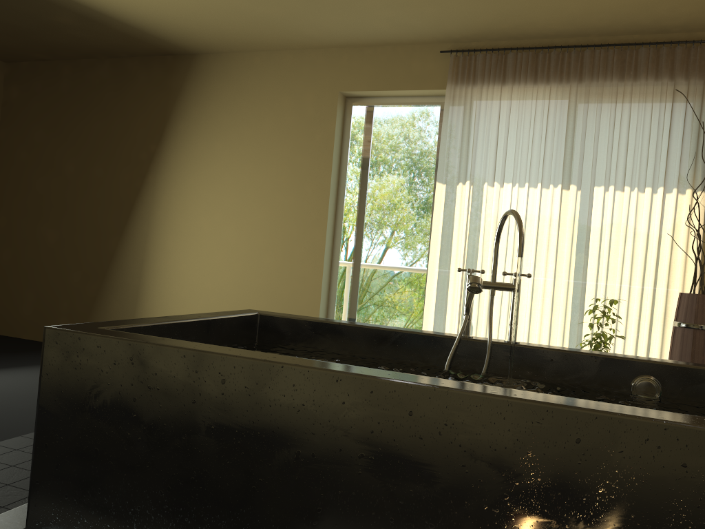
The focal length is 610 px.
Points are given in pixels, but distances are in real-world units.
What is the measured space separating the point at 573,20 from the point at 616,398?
2908mm

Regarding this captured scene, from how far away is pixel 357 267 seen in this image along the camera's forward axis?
4.86 meters

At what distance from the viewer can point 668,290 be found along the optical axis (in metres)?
3.90

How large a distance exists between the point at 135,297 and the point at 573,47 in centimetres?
404

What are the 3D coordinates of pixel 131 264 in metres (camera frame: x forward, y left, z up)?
(5.41, 1.96, -0.08)

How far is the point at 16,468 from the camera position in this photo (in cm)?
257

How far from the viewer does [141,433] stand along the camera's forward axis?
1.46 m

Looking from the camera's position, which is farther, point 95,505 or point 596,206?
point 596,206

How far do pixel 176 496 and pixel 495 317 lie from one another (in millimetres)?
3195

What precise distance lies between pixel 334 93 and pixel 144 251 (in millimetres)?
2167

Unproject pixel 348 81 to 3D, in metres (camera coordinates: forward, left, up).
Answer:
(4.77, 0.03, 1.36)

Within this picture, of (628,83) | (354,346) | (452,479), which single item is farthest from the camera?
(628,83)

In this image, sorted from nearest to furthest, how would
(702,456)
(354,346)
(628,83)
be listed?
(702,456), (354,346), (628,83)

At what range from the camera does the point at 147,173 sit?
5.38m

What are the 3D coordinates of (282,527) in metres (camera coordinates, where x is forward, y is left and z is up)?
(1.33, 0.15, -0.59)

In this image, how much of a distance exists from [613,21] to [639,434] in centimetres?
352

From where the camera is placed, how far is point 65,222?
568cm

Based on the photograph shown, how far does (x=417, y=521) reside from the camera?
1226 millimetres

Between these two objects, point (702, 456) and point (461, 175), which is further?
point (461, 175)

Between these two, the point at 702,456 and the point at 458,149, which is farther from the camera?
the point at 458,149

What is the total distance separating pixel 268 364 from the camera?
1.35 metres

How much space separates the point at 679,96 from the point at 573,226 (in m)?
1.05

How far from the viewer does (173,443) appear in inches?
56.3
